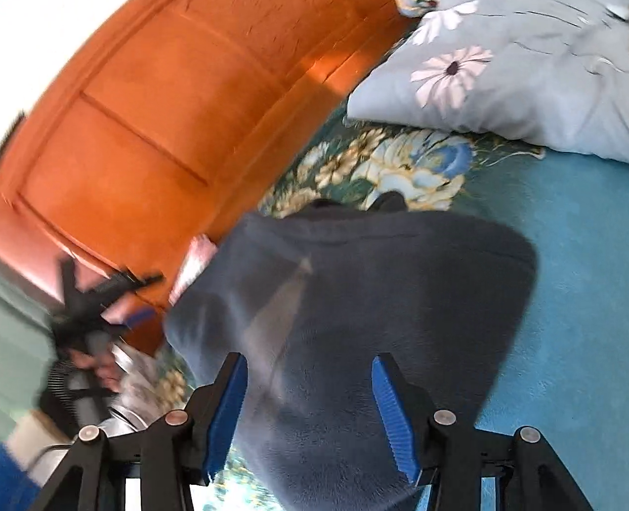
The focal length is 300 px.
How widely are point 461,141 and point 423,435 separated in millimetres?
340

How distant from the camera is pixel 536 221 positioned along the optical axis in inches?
8.00

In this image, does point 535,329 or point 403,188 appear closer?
point 535,329

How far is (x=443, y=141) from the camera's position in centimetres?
33.2

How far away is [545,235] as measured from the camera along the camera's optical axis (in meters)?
0.19

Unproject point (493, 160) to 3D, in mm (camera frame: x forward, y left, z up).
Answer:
(266, -187, 103)

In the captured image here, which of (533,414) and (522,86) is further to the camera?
(522,86)

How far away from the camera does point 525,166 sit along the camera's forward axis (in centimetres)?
23.4

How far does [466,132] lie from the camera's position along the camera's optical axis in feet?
1.02

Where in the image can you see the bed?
(606,288)

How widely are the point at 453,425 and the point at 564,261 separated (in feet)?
0.60

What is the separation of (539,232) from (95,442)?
29.0 cm

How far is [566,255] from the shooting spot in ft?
0.55

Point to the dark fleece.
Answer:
[358,309]

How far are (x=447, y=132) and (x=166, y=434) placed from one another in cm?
39.9

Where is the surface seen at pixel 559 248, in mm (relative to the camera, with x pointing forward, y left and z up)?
(175, -187, 10)

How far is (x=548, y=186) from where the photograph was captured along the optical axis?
0.21m

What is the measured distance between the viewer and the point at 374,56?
0.64 m

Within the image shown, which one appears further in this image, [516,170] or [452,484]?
[516,170]
